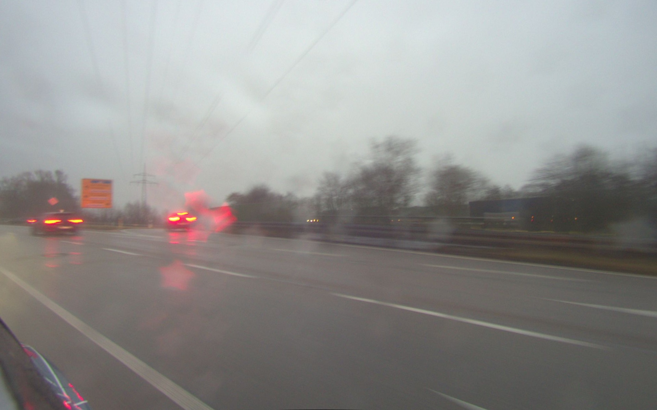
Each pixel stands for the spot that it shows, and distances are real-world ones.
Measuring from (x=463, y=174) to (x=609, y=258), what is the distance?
84.1ft

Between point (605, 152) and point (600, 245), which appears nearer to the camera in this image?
point (600, 245)

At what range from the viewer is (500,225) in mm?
11219

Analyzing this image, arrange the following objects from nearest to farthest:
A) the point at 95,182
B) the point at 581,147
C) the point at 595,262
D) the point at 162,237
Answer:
1. the point at 595,262
2. the point at 162,237
3. the point at 95,182
4. the point at 581,147

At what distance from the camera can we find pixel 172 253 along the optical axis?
466 inches

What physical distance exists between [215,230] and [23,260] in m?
15.3

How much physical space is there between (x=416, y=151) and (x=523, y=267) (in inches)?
960

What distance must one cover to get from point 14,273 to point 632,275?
46.2ft

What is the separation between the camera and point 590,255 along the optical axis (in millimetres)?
8572

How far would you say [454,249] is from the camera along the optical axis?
11.1 metres

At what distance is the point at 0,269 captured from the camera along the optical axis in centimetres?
880

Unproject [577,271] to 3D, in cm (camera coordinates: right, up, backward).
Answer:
(595, -155, -801)

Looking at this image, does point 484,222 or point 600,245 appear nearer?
point 600,245

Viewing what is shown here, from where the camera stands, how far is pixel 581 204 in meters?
23.2

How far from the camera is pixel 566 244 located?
8941 mm

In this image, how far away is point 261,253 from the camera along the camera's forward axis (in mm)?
11600

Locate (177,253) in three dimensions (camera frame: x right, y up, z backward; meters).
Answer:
(-5.09, -1.66, -11.89)

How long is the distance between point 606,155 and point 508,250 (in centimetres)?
3460

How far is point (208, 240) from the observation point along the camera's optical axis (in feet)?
54.6

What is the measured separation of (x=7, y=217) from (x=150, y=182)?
172ft

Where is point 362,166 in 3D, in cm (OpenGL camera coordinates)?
(403, 373, -3513)

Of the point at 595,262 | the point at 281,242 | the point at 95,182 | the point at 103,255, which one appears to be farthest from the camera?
the point at 95,182
